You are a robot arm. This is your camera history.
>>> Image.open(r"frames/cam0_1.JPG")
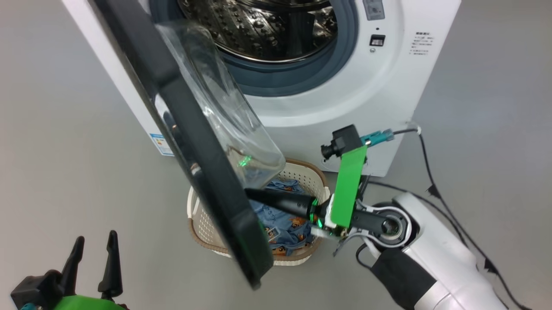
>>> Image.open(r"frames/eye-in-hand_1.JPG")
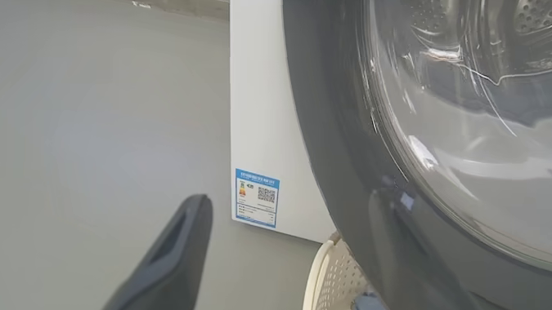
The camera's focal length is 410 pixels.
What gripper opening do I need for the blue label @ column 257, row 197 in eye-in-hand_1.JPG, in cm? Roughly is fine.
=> About 7 cm.
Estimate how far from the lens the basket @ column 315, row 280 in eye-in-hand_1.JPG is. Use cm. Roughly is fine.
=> Roughly 43 cm.
